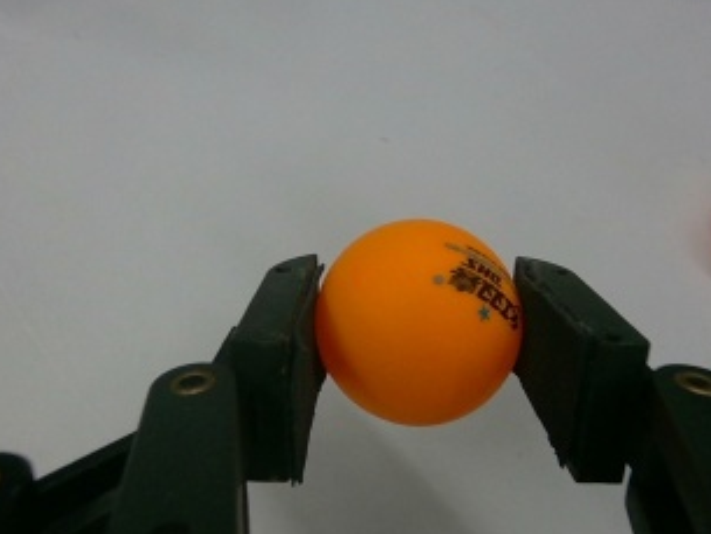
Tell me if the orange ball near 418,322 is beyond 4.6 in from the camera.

no

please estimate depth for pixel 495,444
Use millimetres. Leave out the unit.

151

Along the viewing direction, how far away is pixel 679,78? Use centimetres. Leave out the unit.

23.9

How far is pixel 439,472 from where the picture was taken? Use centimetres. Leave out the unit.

14.6

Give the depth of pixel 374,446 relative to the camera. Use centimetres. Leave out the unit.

14.9

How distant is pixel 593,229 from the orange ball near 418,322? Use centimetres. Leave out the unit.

14.0

